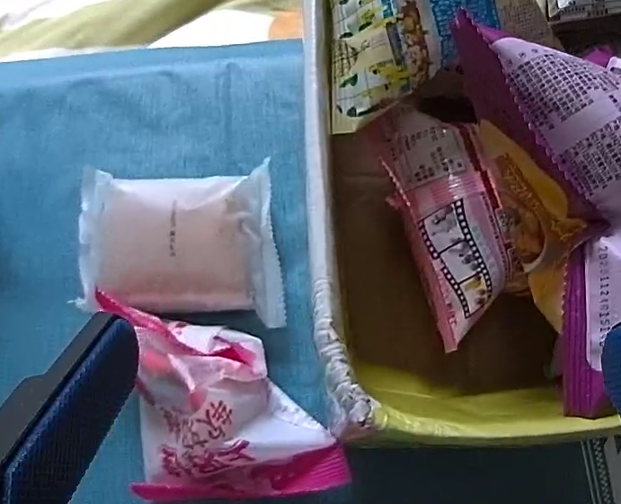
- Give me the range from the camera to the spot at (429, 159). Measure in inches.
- Approx. 9.1 inches
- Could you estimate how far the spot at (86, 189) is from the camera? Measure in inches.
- Approx. 11.3 inches
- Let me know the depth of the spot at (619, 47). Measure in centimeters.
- Approx. 25.1 centimeters
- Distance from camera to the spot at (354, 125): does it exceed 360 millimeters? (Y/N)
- N
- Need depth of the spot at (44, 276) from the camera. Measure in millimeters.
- Approx. 288 millimeters
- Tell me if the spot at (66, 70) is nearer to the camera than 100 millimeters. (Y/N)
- N
